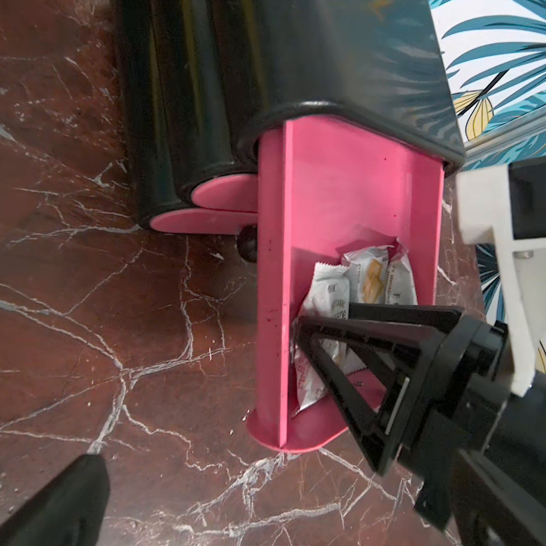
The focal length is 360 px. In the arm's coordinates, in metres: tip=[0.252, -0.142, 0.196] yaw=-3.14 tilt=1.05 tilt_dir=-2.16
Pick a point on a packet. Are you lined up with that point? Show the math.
Packet: pixel (327, 300)
Spot straight below the gripper: (66, 427)
Error right in the picture ≈ 0.097 m
Error up in the picture ≈ 0.068 m
Picture right, in the arm's axes = (cos(yaw), sin(yaw)) = (cos(-3.14), sin(-3.14)) = (-1.000, -0.002)
Picture up, in the arm's axes = (-sin(yaw), cos(yaw)) = (0.002, -1.000)
Move = error right × picture right + error up × picture up = 0.097 × (-1.000, -0.002) + 0.068 × (0.002, -1.000) = (-0.097, -0.068) m
Target = tip + move = (0.252, -0.142) + (-0.097, -0.068) = (0.155, -0.210) m
Length of the move = √((-0.097)² + (-0.068)²) = 0.118 m
Lined up (within 0.02 m)? 0.118 ≥ 0.02, so no
